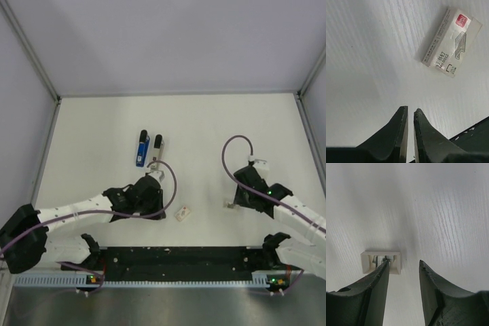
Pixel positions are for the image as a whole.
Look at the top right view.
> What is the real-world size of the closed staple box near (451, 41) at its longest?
~5.1 centimeters
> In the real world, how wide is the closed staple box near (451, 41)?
~3.2 centimeters
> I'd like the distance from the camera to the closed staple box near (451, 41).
~17.0 centimeters
